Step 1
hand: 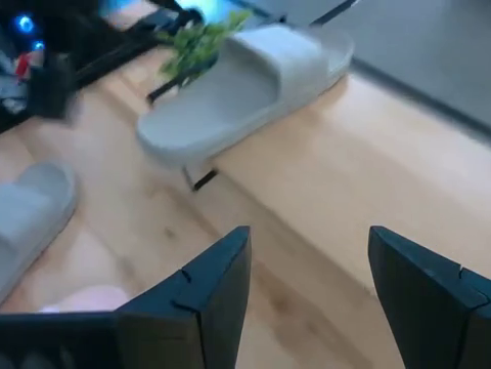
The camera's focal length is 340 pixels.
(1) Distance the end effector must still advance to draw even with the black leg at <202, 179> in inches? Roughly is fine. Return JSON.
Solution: {"value_in": 15}
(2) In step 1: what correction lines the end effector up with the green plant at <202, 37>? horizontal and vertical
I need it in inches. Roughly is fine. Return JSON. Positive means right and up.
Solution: {"right_in": -5, "up_in": 3}
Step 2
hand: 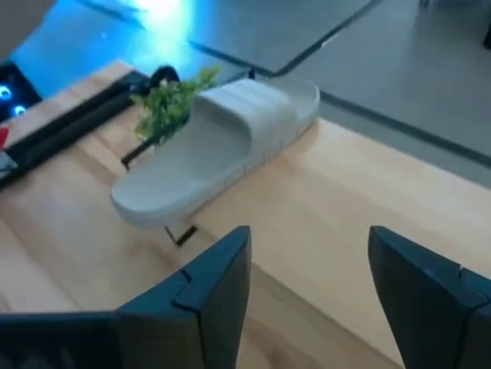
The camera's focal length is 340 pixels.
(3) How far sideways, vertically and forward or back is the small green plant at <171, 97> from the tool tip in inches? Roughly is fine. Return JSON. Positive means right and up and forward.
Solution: {"right_in": -7, "up_in": 0, "forward_in": 15}
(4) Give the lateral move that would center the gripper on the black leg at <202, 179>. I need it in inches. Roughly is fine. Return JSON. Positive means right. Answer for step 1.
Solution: {"right_in": -5}
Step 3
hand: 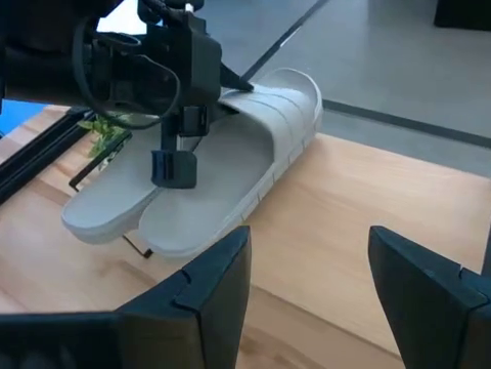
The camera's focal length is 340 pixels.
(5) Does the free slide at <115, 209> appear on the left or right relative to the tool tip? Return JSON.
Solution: {"value": "left"}
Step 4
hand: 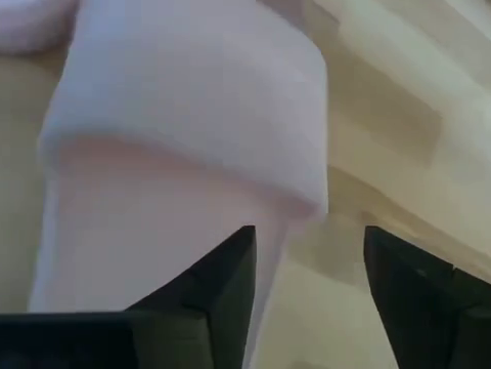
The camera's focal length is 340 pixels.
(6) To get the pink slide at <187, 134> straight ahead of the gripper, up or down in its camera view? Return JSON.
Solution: {"value": "up"}
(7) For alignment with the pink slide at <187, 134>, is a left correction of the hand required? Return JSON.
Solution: {"value": true}
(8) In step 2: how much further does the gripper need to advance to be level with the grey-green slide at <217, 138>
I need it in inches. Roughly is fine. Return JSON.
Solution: {"value_in": 10}
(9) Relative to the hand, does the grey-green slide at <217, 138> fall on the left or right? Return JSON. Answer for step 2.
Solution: {"value": "left"}
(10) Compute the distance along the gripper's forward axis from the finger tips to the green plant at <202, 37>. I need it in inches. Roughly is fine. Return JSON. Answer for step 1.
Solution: {"value_in": 16}
